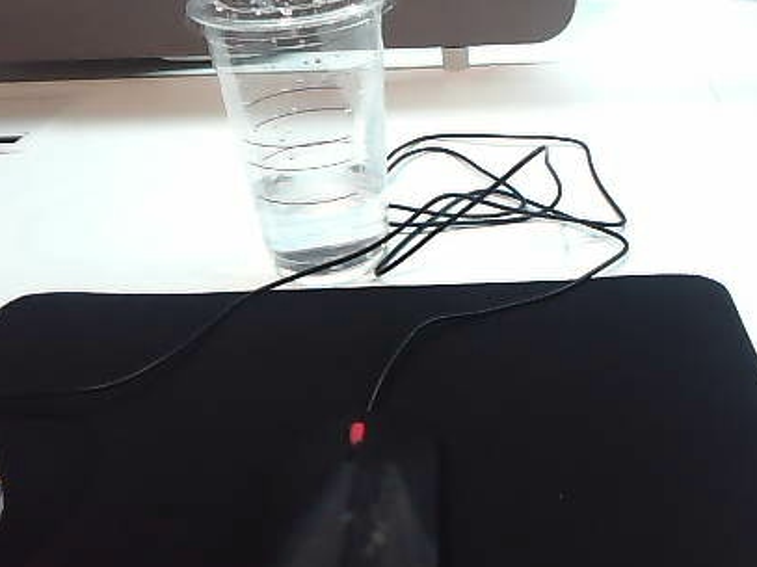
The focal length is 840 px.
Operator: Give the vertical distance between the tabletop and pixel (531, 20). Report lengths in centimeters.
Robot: about 4.0 cm
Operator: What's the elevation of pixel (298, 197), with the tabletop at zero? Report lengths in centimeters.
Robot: about 5.2 cm
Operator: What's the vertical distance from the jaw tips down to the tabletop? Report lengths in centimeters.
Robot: about 16.7 cm
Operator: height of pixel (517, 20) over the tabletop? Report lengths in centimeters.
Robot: about 4.0 cm
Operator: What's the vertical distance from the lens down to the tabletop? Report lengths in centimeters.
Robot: about 24.3 cm
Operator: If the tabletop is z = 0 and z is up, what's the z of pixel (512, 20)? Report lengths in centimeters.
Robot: about 4.1 cm
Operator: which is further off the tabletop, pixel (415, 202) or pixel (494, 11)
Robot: pixel (494, 11)
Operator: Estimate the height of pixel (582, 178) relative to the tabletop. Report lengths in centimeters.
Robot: about 0.0 cm
